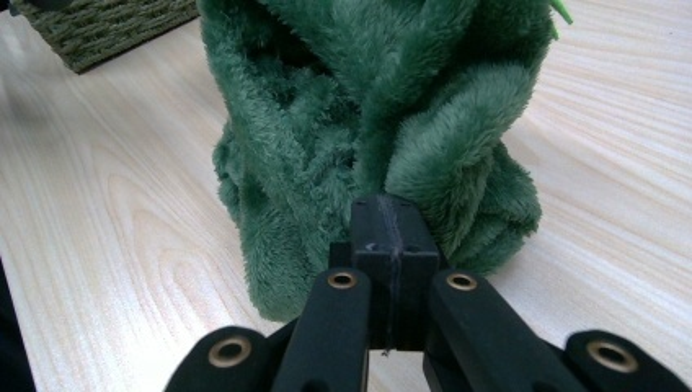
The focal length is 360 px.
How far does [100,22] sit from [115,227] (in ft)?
0.677

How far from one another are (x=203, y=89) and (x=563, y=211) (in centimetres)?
25.0

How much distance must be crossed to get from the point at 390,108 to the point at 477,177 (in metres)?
0.036

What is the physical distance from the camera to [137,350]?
0.153 metres

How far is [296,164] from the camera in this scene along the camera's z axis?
122 mm

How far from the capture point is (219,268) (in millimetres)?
172

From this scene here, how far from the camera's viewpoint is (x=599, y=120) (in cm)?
19.4

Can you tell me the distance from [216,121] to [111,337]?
0.466ft

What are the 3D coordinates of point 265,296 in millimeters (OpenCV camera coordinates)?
(-25, 32, 112)

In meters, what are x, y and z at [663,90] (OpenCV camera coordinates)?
(0.181, -0.060, 0.201)

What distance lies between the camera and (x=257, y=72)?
127 millimetres

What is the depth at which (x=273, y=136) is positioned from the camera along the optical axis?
121mm

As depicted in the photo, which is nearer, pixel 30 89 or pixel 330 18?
pixel 330 18

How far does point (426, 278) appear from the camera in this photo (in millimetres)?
74

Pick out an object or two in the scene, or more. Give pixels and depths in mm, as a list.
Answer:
- cloth (368, 105): 115 mm

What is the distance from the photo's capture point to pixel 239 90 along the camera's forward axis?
12.3cm

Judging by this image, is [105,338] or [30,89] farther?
[30,89]

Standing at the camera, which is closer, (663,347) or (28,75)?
(663,347)
